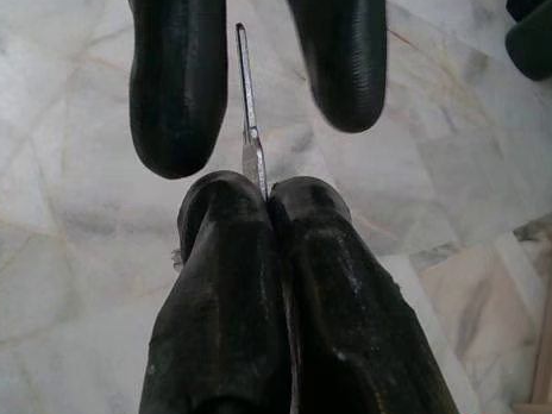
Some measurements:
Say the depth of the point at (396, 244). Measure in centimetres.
~117.7 centimetres.
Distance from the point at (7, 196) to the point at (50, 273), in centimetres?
~15.1 centimetres.
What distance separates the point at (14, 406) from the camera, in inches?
~28.5 inches.
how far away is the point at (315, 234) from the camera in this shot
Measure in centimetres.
~7.2 centimetres.
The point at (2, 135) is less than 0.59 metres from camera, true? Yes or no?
No.
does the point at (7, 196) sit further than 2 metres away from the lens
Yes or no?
No.
